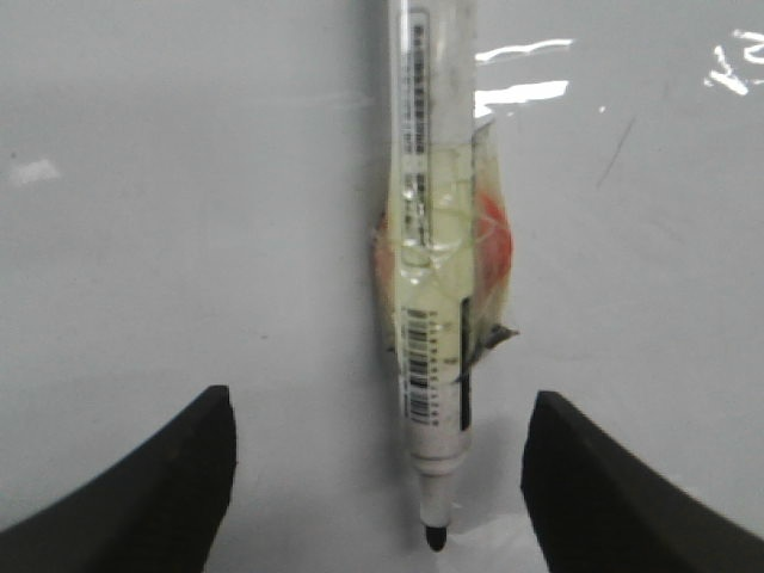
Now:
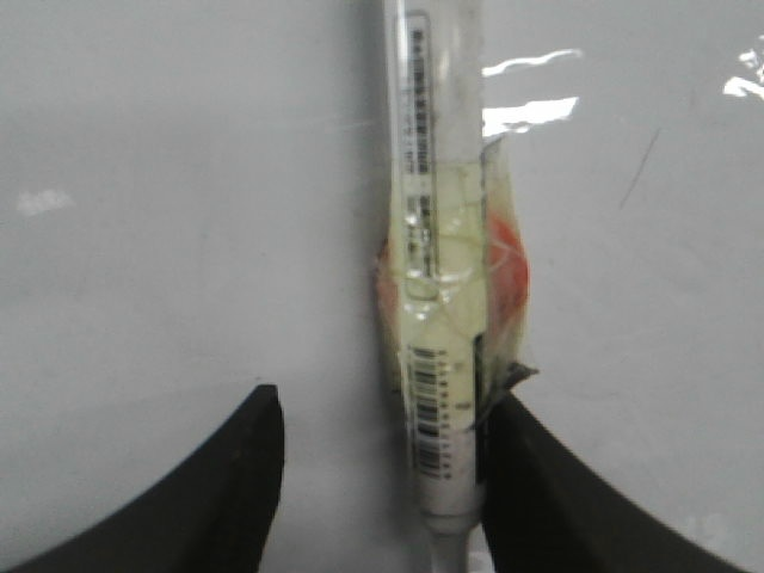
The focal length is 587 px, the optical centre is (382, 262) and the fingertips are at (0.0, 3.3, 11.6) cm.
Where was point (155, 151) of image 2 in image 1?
[165, 124]
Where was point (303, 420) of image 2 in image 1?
[304, 377]
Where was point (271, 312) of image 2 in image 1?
[274, 278]
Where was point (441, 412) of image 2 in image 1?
[431, 366]
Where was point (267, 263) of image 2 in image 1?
[272, 233]
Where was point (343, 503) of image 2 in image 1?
[340, 451]
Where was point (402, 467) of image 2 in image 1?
[395, 416]
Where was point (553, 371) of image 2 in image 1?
[532, 334]
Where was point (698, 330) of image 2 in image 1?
[666, 300]
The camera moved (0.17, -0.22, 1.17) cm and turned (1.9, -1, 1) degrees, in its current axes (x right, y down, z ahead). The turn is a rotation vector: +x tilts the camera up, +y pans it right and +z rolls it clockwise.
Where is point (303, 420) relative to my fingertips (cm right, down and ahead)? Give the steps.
Match in image 1: (304, 377)
Lens distortion: small
Without the rotation = (304, 377) rotated by (-1.9, 1, -1) degrees = (316, 398)
Shift in y = 398 − 420 = -22 px
Pixels from centre = 398 − 262 = 136 px
Depth = (focal length × move down − pixels from centre × move ahead) / shift = (587 × (-0.22) − 136 × 1.17) / (-22) = (-129.14 − 159.12) / (-22) = -288.26 / (-22) = 13.1 cm
Right of the camera = (x − centre x) × depth / focal length = (303 − 382) × 13.1 / 587 = -1.8 cm
Down from the camera = (y − centre y) × depth / focal length = (420 − 262) × 13.1 / 587 = 3.5 cm
From the fingertips = (right, down, depth) − fingertips = (-1.8, 3.5, 13.1) − (0.0, 3.3, 11.6) = (-1.8, 0.2, 1.5) cm
Between the fingers? maybe
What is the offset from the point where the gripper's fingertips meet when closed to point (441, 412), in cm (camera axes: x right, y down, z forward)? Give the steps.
Match in image 1: (431, 366)
Lens distortion: small
Without the rotation = (431, 366) rotated by (-1.9, 1, -1) degrees = (444, 385)
Shift in y = 385 − 412 = -27 px
Pixels from centre = 385 − 262 = 123 px
Depth = (focal length × move down − pixels from centre × move ahead) / shift = (587 × (-0.22) − 123 × 1.17) / (-27) = (-129.14 − 143.91) / (-27) = -273.05 / (-27) = 10.1 cm
Right of the camera = (x − centre x) × depth / focal length = (441 − 382) × 10.1 / 587 = 1.0 cm
Down from the camera = (y − centre y) × depth / focal length = (412 − 262) × 10.1 / 587 = 2.6 cm
From the fingertips = (right, down, depth) − fingertips = (1.0, 2.6, 10.1) − (0.0, 3.3, 11.6) = (1.0, -0.7, -1.5) cm
Between the fingers? maybe
